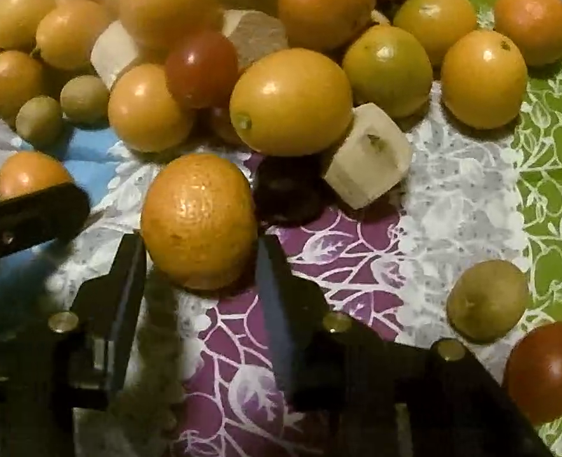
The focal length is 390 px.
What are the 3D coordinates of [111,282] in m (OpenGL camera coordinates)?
(-0.042, -0.015, -0.092)

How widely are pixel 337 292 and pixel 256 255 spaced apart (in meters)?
0.029

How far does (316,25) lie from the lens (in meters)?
0.128

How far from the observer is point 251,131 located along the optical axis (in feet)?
0.368

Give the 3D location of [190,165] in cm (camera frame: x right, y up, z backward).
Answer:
(-2.8, 1.9, -11.7)

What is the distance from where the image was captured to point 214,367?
115mm

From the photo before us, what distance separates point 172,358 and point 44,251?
0.068 m

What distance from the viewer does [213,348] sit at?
11.8 cm

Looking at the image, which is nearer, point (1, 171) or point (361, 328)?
point (361, 328)

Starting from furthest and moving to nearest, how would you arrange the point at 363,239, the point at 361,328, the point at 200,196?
1. the point at 363,239
2. the point at 200,196
3. the point at 361,328

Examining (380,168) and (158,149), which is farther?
(158,149)

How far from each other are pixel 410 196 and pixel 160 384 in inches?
4.16

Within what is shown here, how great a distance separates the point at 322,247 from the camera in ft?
0.436

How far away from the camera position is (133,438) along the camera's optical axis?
10.4cm

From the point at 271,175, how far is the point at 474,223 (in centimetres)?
7.8

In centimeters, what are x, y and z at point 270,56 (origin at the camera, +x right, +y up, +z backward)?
(-0.2, 5.2, -11.1)

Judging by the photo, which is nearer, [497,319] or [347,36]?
[497,319]

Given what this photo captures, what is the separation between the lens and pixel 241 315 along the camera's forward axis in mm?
123

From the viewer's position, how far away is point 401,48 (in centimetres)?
12.9

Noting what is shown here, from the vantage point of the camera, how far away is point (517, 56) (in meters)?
0.119

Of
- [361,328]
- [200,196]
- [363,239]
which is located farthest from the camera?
[363,239]

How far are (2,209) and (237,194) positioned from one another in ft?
0.251

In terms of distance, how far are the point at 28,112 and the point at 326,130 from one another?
13.0 cm
